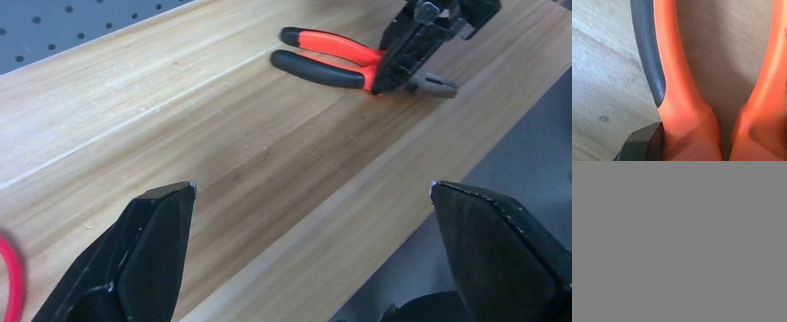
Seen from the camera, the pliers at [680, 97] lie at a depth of 9 cm.
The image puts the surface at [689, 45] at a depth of 11 cm.
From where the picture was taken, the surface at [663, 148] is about 9 cm away.
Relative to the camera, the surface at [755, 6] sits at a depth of 10 cm.
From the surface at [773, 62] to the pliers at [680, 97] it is 3 cm.
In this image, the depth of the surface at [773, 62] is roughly 8 cm.
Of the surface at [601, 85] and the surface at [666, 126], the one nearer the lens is the surface at [666, 126].
